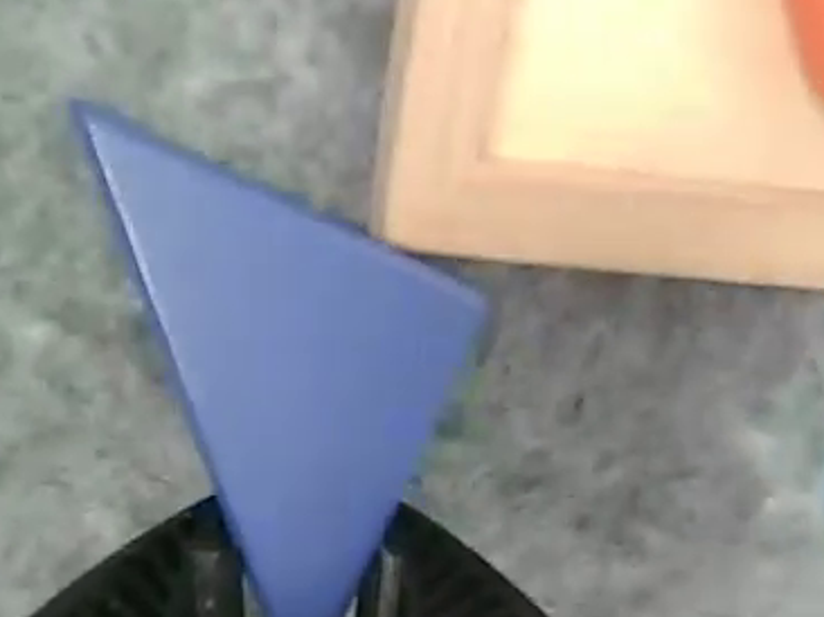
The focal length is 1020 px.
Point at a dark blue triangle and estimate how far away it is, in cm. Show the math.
Position in the image: (280, 314)
Opposite edges: (183, 397), (472, 288)
Size in the image = √((472 − 183)² + (397 − 288)²) = 309 px
Actual size ≈ 3.4 cm
Depth = focal length × actual size / size in the image = 1020 × 3.4 / 309 = 11.2 cm
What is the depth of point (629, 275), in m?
0.131
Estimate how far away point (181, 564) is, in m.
0.114
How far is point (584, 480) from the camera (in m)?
0.143
